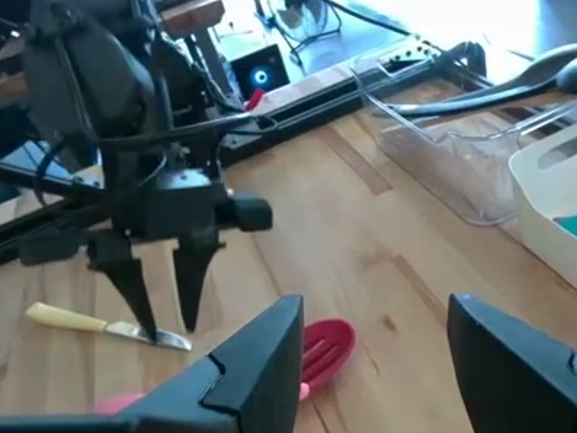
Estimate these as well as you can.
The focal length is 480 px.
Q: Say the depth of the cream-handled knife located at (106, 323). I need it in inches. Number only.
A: 18.8
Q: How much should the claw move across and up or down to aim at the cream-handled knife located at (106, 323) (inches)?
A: left: 9.7, down: 7.6
